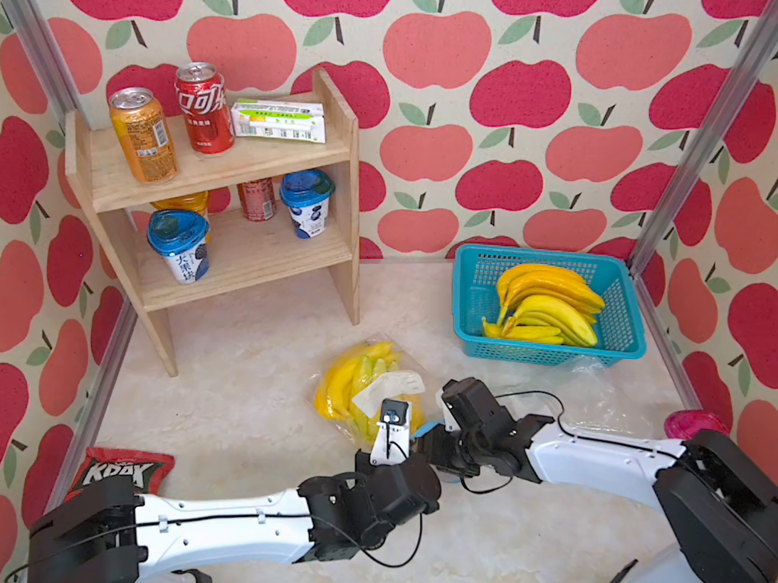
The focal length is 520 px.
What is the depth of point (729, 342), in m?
0.95
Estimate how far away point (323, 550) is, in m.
0.56
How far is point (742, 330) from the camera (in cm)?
93.8
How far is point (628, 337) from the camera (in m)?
0.99
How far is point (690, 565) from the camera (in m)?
0.49
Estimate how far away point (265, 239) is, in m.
0.98
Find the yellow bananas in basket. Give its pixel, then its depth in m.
(562, 327), 1.037 m
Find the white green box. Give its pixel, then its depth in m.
(253, 119), 0.783 m
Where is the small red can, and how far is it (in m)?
(258, 201), 0.961 m
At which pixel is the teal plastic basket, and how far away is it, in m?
(542, 306), 1.041 m
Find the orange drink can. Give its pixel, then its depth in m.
(139, 115), 0.654 m
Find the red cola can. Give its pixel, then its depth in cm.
(201, 87), 70.2 cm
